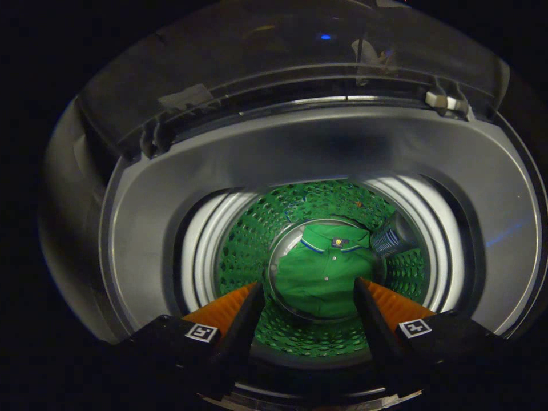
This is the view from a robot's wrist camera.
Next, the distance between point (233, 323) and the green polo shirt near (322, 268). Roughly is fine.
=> Looks like 0.22 m.
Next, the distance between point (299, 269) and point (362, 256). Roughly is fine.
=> Looks like 0.10 m.
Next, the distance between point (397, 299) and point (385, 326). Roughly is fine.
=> Looks like 0.04 m.
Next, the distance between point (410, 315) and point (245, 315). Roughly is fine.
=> Looks like 0.10 m.
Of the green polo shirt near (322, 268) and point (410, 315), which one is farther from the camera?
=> The green polo shirt near (322, 268) is more distant.
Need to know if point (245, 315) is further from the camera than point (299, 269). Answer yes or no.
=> no
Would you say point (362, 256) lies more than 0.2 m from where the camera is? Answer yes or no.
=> yes
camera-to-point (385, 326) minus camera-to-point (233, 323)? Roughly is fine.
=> -0.02 m, approximately.
